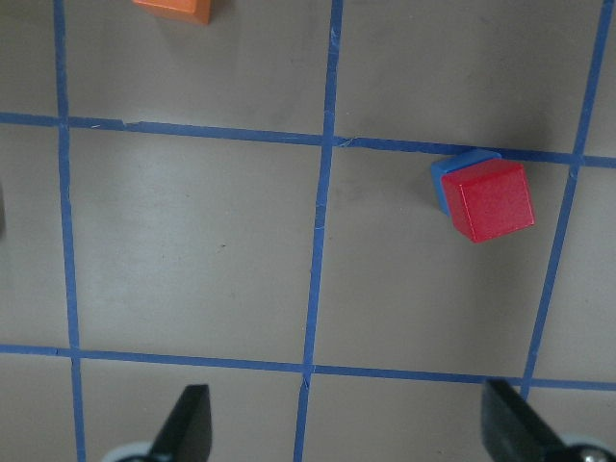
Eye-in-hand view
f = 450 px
> So how far is the surface at (350, 278) from the surface at (367, 444) in inches?
8 inches.
> Tell me the distance from the camera to the surface at (581, 242). [inches]
18 inches.
> How far does the surface at (350, 278) lie from the point of view of this shot in inches?
18 inches.
> Q: distance between the surface at (581, 242) and the surface at (136, 341) in inches?
18 inches.
> Is the surface at (136, 341) in excess of 40 inches from the lens?
No.
> Tell me the distance from the camera to the surface at (268, 350). [inches]
19 inches.
> Please report the distance between the lens and the surface at (367, 444). [inches]
20 inches.
